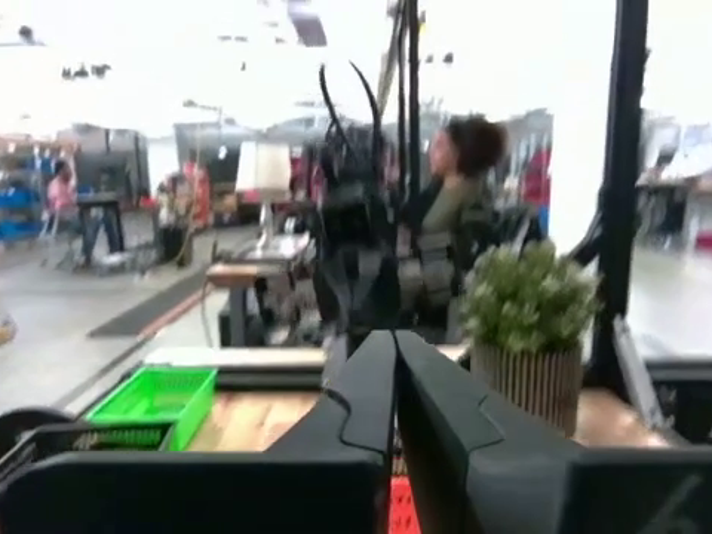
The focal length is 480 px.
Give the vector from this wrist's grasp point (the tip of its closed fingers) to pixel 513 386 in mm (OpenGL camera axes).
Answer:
(175, -120, -451)

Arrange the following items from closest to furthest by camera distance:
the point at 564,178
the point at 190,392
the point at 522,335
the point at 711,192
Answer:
the point at 522,335
the point at 190,392
the point at 564,178
the point at 711,192

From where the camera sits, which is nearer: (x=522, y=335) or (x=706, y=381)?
(x=522, y=335)

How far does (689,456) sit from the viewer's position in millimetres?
35

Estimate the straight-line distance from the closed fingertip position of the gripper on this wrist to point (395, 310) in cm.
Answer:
31.9

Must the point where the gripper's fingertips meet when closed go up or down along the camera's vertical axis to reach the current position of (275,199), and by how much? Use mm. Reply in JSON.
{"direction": "up", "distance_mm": 319}

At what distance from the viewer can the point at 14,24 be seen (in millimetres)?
4362

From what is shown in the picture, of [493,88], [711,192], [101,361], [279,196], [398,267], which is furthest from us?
[711,192]

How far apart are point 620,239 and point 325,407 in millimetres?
703

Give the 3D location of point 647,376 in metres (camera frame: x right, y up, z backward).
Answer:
(0.399, -0.149, -0.652)

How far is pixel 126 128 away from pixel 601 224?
504.6cm

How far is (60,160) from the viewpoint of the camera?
4800 mm

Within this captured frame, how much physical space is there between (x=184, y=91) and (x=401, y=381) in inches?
204.28

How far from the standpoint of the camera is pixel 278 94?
15.336 ft

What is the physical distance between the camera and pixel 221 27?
4.488 meters

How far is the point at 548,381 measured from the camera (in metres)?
0.550

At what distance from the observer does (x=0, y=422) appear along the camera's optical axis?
57.3 centimetres

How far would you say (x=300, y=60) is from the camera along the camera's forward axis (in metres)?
4.590

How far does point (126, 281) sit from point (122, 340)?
1.789m

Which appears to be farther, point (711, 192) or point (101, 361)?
point (711, 192)

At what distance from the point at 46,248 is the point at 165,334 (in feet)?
8.491

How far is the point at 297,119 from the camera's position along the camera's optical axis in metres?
4.736

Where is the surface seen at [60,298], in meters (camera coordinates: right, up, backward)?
(-2.700, -0.291, -4.338)

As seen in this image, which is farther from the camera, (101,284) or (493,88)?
(101,284)

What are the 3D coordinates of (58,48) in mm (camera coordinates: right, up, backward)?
(-2828, 2079, -4523)

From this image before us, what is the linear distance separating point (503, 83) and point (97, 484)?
4.546m

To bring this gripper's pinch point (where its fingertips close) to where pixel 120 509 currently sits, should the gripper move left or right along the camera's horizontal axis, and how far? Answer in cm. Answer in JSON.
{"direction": "left", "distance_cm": 2.7}
